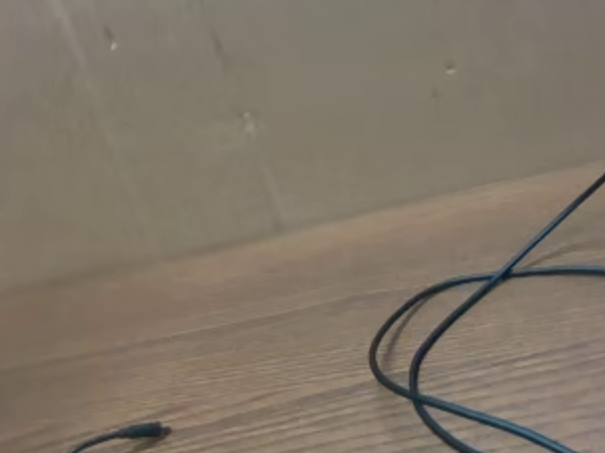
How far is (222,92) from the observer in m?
0.613

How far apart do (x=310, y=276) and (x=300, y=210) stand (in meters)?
0.112

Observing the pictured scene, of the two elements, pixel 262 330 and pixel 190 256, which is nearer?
pixel 262 330

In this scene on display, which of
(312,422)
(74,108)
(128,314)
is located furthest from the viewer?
(74,108)

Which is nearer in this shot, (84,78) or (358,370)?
(358,370)

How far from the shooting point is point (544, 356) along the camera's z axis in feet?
1.227

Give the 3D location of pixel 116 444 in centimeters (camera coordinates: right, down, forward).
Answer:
(-12.4, 14.5, 42.5)

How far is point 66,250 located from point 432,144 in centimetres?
40.8

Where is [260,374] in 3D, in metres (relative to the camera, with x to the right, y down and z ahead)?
(-0.029, 0.102, 0.446)

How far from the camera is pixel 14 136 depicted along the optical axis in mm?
663

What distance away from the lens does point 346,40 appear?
1.893 ft

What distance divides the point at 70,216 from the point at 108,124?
0.118m

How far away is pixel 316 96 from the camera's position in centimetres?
60.1

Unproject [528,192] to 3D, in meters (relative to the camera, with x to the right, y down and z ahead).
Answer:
(0.196, -0.029, 0.567)

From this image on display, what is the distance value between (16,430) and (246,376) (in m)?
0.186

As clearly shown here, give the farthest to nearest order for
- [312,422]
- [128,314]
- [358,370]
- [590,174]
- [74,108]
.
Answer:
[74,108] > [128,314] > [590,174] > [358,370] > [312,422]

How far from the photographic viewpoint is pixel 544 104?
1.879ft

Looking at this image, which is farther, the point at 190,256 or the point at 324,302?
the point at 190,256

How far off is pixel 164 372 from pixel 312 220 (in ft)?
0.761

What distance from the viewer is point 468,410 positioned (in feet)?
1.156

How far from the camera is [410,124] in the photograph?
0.599 meters

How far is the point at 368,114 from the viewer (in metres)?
0.601

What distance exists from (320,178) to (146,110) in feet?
0.594
